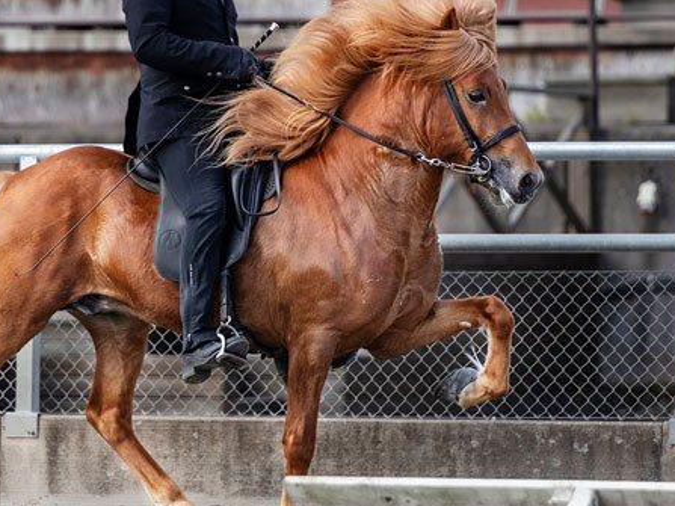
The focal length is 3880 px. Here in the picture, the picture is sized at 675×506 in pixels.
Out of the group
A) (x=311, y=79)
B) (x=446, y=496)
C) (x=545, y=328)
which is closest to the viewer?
(x=446, y=496)

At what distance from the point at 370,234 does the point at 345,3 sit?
1174 mm

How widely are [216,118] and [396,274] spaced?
3.47 ft

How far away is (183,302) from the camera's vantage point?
47.2ft

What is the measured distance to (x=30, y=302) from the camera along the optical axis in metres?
15.1

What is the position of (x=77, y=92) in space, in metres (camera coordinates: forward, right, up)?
(32.15, -2.15, 1.33)

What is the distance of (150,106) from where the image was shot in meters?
15.0

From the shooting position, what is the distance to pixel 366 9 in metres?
14.8

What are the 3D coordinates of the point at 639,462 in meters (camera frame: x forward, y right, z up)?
(16.12, 1.25, -0.87)

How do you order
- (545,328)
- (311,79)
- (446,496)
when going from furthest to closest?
(545,328) > (311,79) > (446,496)

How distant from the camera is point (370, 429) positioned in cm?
1635

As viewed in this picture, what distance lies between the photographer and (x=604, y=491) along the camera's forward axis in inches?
490

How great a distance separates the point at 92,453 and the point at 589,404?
4.19 meters

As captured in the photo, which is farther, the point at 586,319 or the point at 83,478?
the point at 586,319

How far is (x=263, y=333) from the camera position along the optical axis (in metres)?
14.8

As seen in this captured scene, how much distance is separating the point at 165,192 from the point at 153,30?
0.63m

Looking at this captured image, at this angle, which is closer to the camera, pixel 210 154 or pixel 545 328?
pixel 210 154

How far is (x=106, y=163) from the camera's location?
15371mm

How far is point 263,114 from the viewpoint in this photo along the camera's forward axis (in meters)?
14.9

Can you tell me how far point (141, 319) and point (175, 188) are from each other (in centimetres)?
82

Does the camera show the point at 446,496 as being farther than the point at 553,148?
No

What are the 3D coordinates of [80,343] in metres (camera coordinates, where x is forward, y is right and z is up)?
(22.37, -1.48, -0.52)

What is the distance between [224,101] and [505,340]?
4.68 feet
